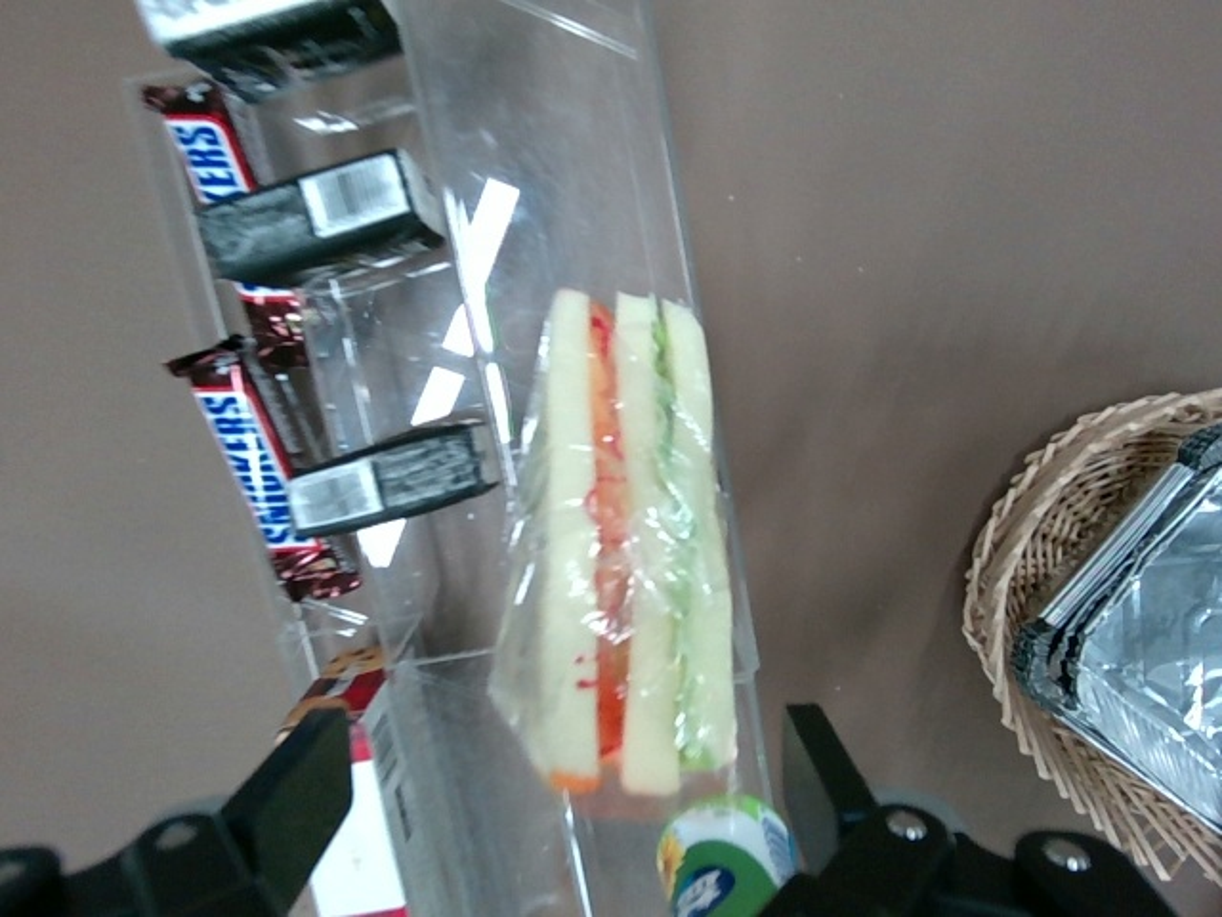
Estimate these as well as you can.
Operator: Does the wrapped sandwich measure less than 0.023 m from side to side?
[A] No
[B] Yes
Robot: A
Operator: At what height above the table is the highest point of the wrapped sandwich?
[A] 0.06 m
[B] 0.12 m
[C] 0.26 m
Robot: C
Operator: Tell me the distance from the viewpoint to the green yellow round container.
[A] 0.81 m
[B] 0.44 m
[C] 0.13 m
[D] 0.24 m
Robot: D
